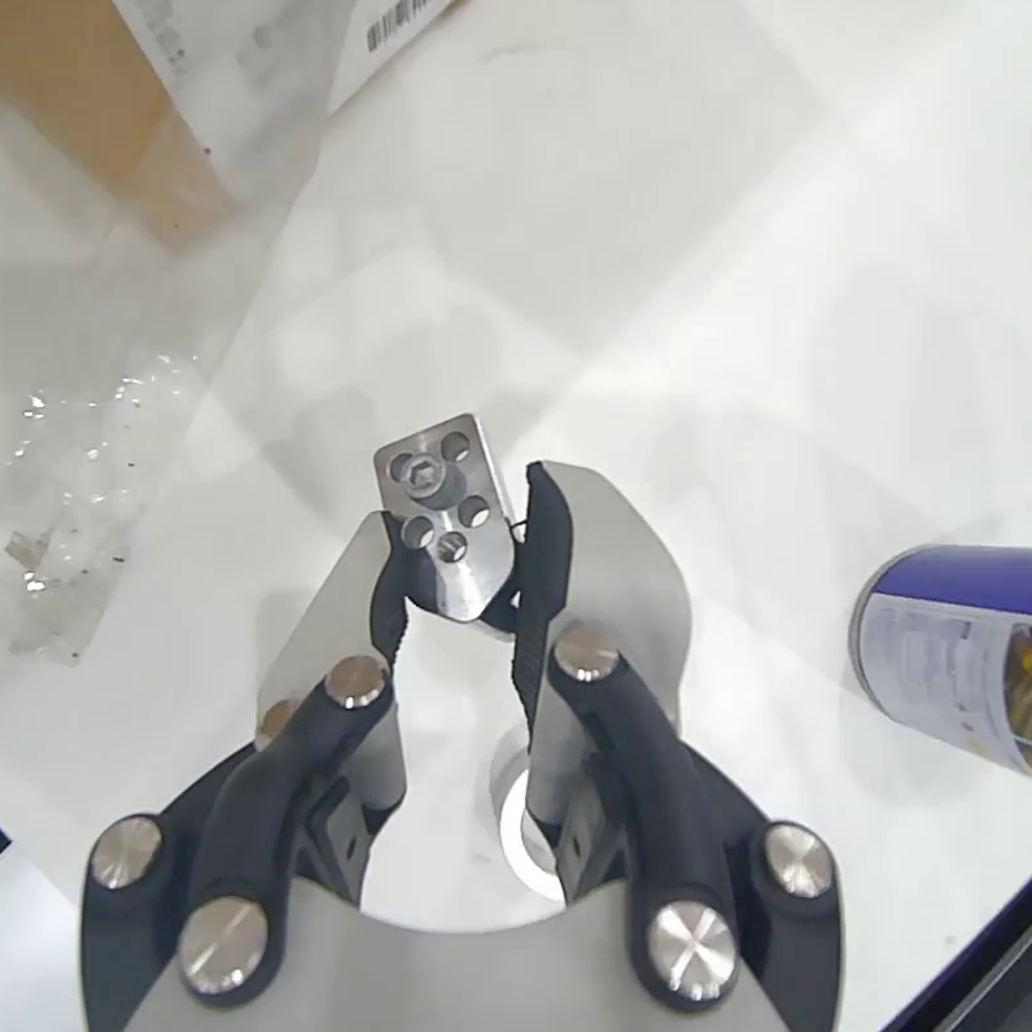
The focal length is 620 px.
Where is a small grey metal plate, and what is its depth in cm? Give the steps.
Position in the image: (437, 480)
Opposite edges: (422, 430), (480, 613)
Span in pixels = √((480 − 422)² + (613 − 430)²) = 192 px
Actual span ≈ 3.8 cm
Depth = focal length × actual span ÷ span in pixels = 620 × 3.8 ÷ 192 = 12.3 cm
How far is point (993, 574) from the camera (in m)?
0.17
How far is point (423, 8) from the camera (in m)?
0.19
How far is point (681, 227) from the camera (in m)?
0.21
